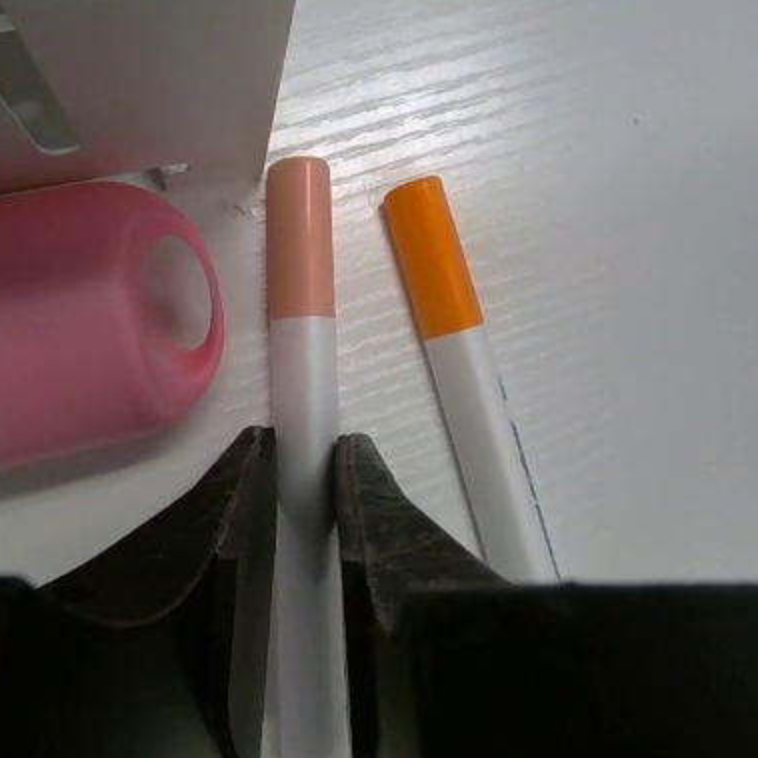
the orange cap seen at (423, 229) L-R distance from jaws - Right by 2.3 cm
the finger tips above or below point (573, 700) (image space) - Above
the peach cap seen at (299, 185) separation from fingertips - 5.0 cm
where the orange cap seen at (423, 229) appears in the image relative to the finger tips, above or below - Above
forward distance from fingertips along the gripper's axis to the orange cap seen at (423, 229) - 3.4 cm
